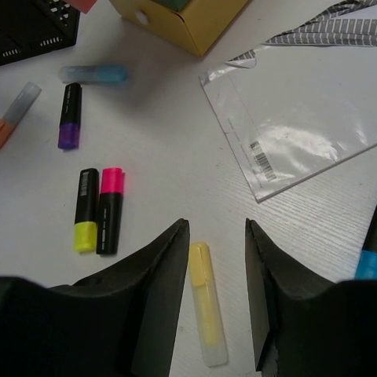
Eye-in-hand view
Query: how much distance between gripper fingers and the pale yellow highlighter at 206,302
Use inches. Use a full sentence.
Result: Measured at the fingertips, my distance to the pale yellow highlighter at 206,302 is 7.1 inches.
